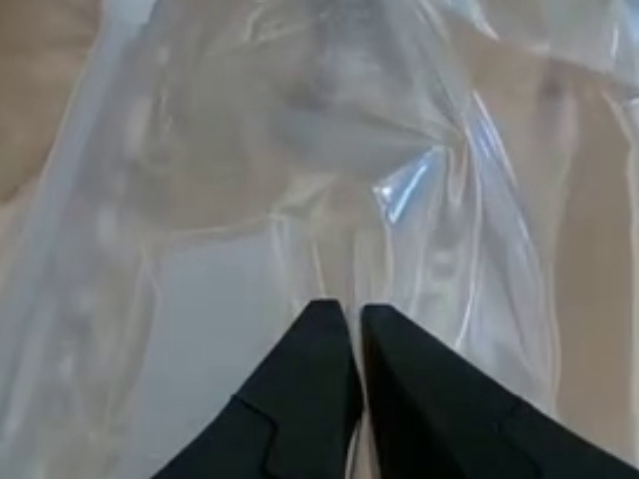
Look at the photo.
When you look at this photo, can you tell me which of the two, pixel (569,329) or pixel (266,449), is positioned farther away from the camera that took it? pixel (569,329)
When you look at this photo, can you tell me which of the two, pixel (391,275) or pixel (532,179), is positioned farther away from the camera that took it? pixel (532,179)
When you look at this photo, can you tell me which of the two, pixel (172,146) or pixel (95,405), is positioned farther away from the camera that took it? pixel (172,146)
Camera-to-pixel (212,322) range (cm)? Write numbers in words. thirteen centimetres
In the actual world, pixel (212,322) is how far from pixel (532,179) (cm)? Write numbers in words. eight centimetres
